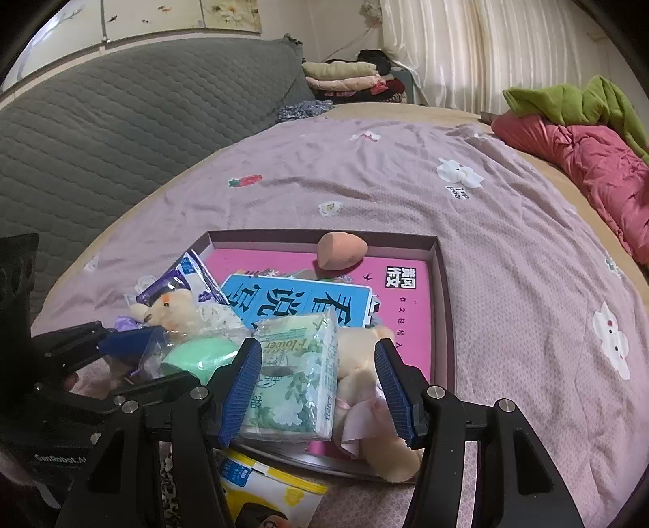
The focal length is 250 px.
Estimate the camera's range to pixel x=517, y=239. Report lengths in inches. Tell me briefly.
From the viewpoint of this photo, pixel x=517, y=239 is 9.7 in away.

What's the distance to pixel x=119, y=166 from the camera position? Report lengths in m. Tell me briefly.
Pixel x=119, y=166 sits 0.482 m from the camera.

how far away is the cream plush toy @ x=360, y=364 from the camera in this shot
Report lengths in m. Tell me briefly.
The camera is separated from the cream plush toy @ x=360, y=364 by 0.142 m.

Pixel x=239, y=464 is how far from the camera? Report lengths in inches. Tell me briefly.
Seen from the camera, pixel x=239, y=464 lies at a depth of 4.9 in.

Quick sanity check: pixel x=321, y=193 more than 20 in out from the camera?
No.

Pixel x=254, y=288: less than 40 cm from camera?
Yes.

